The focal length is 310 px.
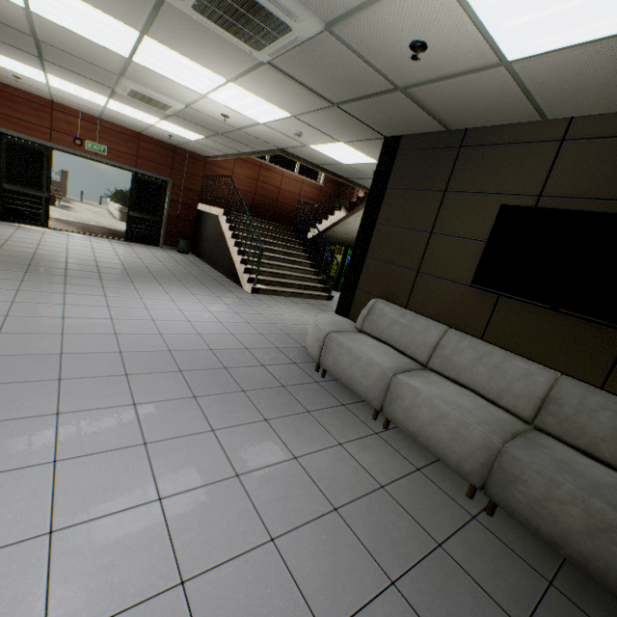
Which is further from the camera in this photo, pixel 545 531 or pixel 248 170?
pixel 248 170

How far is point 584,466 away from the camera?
220cm

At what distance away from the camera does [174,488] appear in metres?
1.93

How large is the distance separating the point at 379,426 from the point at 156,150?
409 inches

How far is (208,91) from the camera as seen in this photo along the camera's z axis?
4.46m

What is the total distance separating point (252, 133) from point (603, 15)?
5454mm

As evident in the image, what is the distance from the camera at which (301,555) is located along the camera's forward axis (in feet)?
5.68

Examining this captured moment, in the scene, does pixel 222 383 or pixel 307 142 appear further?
pixel 307 142

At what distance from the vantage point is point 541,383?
2719 millimetres

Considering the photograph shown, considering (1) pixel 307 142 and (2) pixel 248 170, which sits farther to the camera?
(2) pixel 248 170

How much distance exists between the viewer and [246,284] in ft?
25.1

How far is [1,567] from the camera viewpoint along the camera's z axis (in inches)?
53.3

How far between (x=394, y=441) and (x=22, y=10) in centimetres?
623

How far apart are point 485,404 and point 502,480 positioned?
0.69 metres

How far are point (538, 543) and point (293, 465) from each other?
1869 mm

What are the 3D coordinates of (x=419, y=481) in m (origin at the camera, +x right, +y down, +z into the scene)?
(0.93, 1.44, 2.57)

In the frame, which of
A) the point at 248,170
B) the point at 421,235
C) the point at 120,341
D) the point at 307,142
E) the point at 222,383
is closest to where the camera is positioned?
the point at 222,383

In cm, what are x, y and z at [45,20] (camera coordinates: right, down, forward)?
(-307, -336, 361)

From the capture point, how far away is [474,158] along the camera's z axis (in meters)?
3.46

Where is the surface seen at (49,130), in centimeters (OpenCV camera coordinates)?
(-680, -467, 810)

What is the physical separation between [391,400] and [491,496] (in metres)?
1.05

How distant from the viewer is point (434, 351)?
3.43 meters

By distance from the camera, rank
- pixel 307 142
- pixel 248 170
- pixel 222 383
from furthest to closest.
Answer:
1. pixel 248 170
2. pixel 307 142
3. pixel 222 383
